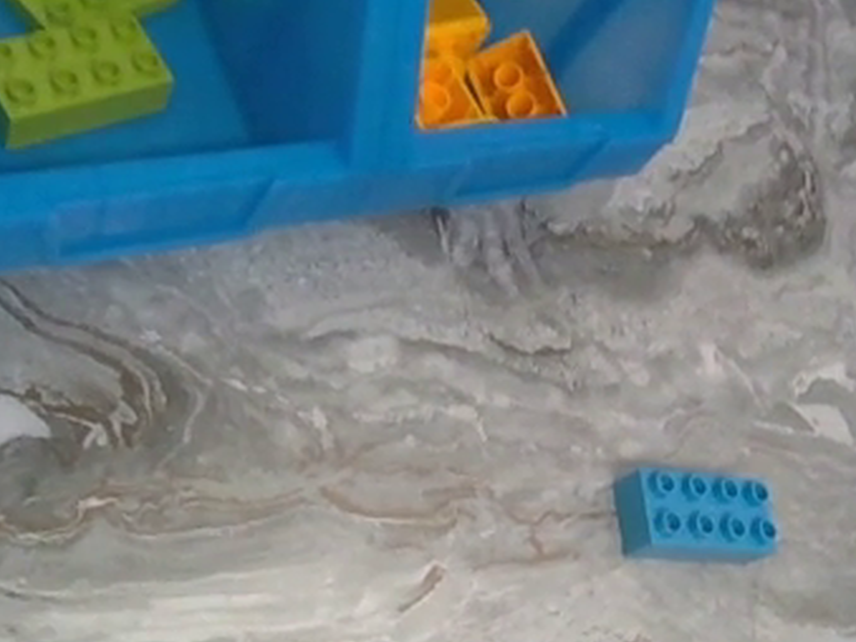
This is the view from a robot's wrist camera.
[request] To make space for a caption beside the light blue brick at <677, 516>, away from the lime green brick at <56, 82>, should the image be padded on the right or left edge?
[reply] right
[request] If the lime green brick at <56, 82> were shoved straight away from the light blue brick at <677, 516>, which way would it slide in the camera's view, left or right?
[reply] left
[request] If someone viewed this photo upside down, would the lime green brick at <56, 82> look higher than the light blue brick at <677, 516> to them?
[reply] no
